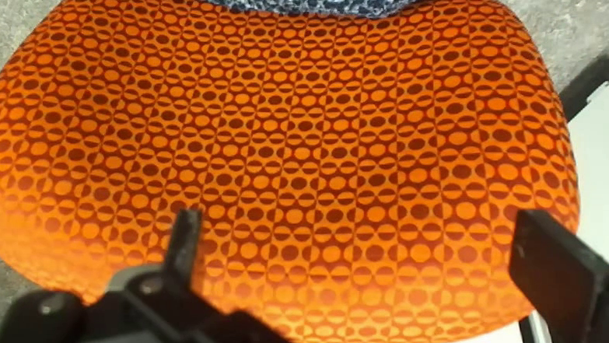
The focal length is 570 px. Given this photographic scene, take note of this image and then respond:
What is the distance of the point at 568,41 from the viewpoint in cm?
125.3

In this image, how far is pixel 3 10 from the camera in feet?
4.495

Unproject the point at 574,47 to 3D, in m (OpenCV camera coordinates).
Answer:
(0.562, -0.263, 1.259)

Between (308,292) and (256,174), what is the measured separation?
83 mm

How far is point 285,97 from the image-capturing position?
0.405 m

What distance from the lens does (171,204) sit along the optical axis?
35.0cm

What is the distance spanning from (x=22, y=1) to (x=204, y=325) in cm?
149.5

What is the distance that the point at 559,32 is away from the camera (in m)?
1.242

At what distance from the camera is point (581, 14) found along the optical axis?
121.4 cm

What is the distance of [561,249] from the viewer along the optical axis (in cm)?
14.0

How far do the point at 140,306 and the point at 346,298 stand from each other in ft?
0.754

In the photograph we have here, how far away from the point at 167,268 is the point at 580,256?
92 millimetres

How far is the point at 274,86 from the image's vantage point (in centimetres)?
41.1

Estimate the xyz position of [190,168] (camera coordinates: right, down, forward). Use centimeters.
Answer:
(-7.4, -0.2, 36.5)

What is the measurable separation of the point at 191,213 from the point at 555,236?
8.9 cm

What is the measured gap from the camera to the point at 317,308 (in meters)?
0.326

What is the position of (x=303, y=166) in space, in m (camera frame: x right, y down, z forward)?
(-0.001, -0.003, 0.367)

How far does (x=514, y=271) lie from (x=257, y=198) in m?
0.209
